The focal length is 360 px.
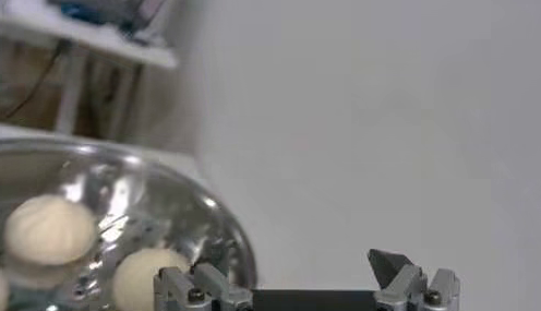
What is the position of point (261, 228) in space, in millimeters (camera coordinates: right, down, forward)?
(-18, 143, 702)

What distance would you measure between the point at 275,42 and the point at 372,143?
35.3 centimetres

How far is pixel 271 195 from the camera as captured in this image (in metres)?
0.690

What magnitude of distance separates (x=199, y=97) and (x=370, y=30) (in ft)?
1.975

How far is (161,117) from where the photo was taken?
1263 mm

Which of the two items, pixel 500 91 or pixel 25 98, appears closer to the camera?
pixel 500 91

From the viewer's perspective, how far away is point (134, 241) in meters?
0.406

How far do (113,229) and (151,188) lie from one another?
6.3 cm

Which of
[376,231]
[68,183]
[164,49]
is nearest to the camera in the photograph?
[68,183]

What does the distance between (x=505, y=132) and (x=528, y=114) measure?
27mm

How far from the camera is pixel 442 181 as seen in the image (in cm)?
41.5

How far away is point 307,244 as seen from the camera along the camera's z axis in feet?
1.929

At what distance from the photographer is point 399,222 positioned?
453 mm

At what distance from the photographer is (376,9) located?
544mm

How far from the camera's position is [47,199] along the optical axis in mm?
358

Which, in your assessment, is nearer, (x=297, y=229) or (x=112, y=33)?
(x=297, y=229)

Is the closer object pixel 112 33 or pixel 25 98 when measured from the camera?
pixel 112 33

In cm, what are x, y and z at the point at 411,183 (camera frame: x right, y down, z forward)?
(17.9, 3.6, 44.9)

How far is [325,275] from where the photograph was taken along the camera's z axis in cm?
54.0

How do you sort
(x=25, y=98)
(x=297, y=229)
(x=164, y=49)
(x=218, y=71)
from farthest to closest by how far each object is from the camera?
(x=25, y=98), (x=164, y=49), (x=218, y=71), (x=297, y=229)

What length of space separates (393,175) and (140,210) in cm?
32.6

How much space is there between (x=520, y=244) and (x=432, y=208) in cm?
10.0

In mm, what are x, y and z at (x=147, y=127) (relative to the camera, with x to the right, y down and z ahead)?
(-454, -103, 1368)
